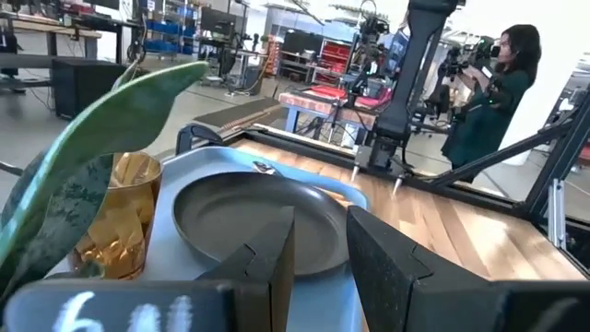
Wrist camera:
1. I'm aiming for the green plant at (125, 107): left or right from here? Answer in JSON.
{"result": "left"}
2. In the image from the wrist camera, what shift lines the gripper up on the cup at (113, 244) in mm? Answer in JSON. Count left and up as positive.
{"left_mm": 173, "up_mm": -97}
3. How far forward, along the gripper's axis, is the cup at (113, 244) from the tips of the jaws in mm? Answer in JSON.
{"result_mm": 126}
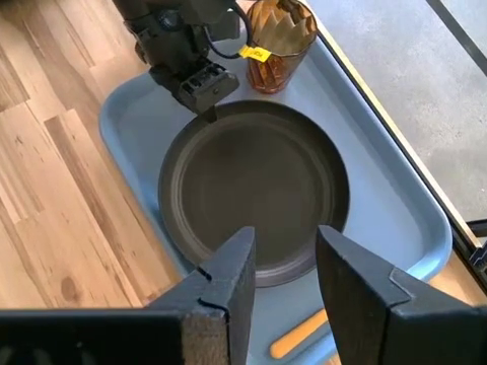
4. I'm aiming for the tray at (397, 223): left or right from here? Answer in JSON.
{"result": "right"}
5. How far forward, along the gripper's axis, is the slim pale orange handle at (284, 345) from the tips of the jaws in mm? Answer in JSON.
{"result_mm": 221}
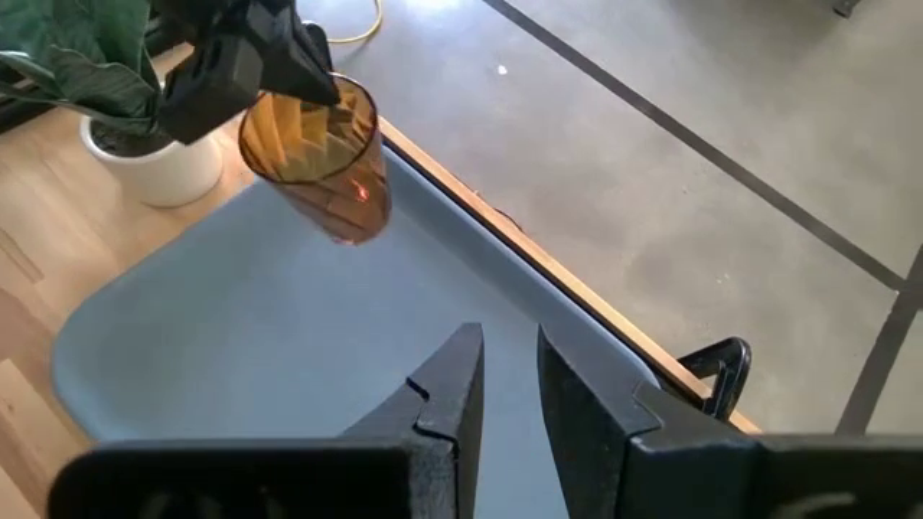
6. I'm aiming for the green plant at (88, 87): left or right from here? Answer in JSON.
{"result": "left"}
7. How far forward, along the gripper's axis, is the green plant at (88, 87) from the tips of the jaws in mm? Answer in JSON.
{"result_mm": 252}
